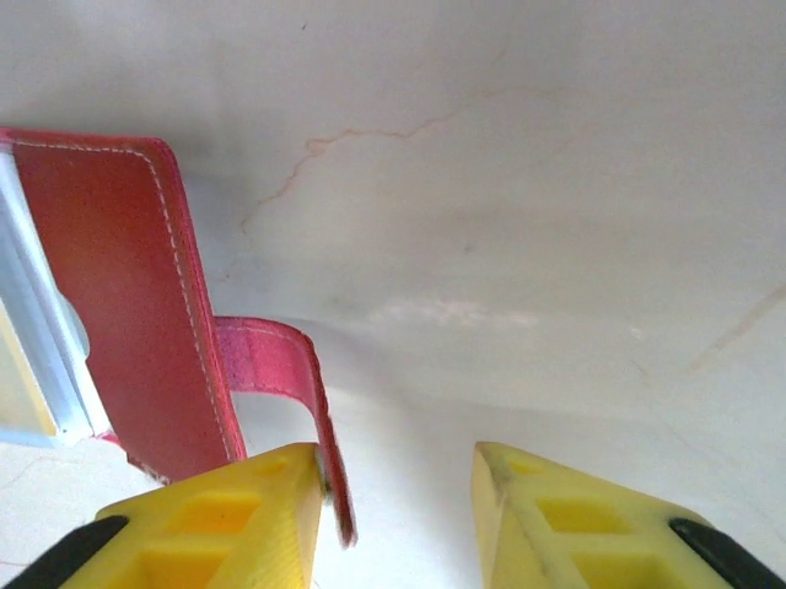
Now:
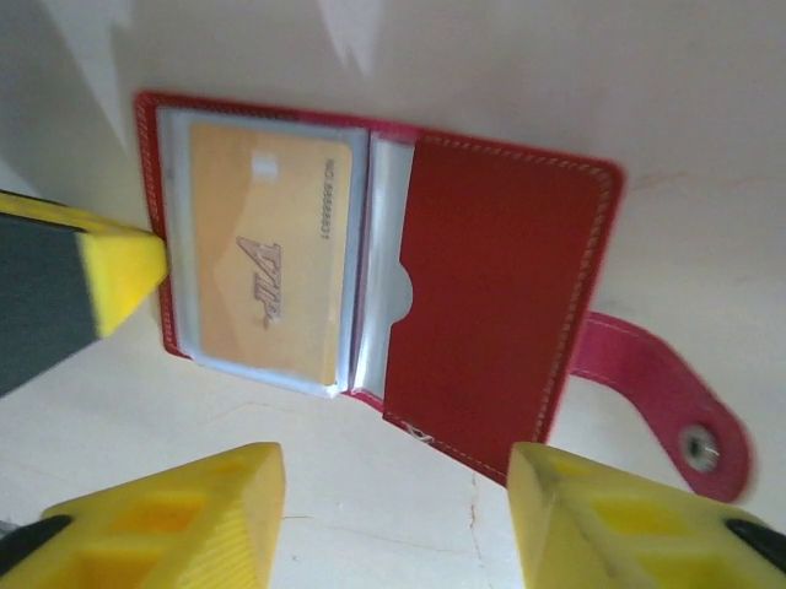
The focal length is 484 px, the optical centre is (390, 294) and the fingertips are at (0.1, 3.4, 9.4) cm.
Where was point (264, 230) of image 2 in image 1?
out of view
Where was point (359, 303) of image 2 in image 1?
[60, 341]
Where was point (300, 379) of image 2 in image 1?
[26, 433]
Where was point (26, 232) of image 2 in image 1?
out of view
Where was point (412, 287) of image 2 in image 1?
[79, 316]
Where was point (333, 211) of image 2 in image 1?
out of view
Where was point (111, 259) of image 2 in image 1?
out of view
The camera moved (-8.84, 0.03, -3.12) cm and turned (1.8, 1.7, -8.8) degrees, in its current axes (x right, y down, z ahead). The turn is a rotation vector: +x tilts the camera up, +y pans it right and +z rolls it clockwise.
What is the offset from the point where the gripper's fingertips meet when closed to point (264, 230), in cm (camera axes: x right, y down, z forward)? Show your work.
In image 1: out of view, so can't triangulate
Depth ≈ 15.7 cm
Right of the camera = (x - centre x) · depth / focal length = (264 - 390) · 15.7 / 484 = -4.1 cm
Down from the camera = (y - centre y) · depth / focal length = (230 - 294) · 15.7 / 484 = -2.1 cm
From the fingertips = (right, down, depth) - fingertips = (-4.1, -2.1, 15.7) - (0.1, 3.4, 9.4) = (-4.2, -5.5, 6.3) cm
Is that point where the fingertips would close? no
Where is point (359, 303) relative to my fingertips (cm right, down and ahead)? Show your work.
In image 1: (60, 341)
Lens distortion: small
Without the rotation = (60, 341) rotated by (-1.8, -1.7, 8.8) degrees = (33, 304)
Parallax in x = 33 - 359 = -326 px
Pixels from centre = 33 - 390 = -357 px
Depth = (focal length · move right - pixels from centre · move ahead) / parallax = (484 · (-8.84) - (-357) · (-3.12)) / (-326) = (-4278.56 - 1113.84) / (-326) = -5392.4 / (-326) = 16.5 cm
Right of the camera = (x - centre x) · depth / focal length = (359 - 390) · 16.5 / 484 = -1.1 cm
Down from the camera = (y - centre y) · depth / focal length = (303 - 294) · 16.5 / 484 = 0.3 cm
From the fingertips = (right, down, depth) - fingertips = (-1.1, 0.3, 16.5) - (0.1, 3.4, 9.4) = (-1.2, -3.1, 7.1) cm
Is that point where the fingertips would close? no
